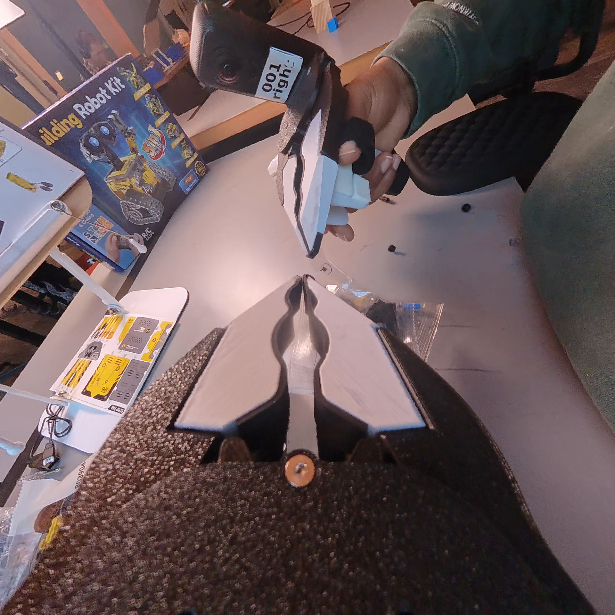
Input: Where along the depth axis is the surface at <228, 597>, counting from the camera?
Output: 3.8 centimetres.
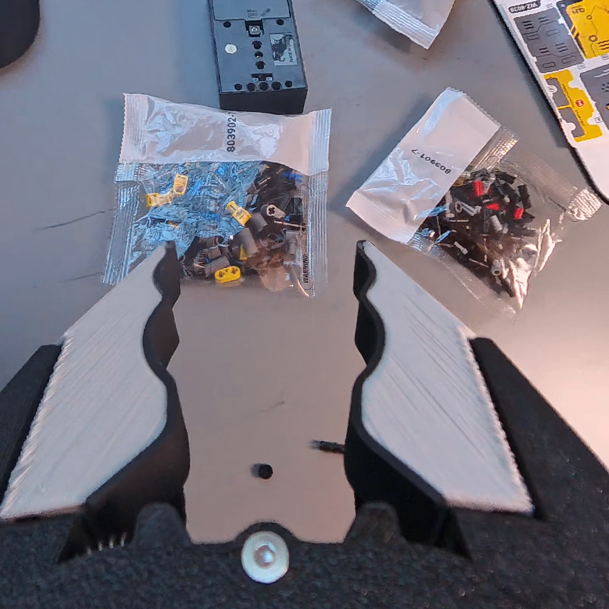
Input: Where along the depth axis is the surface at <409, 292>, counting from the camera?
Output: 11.1 centimetres.
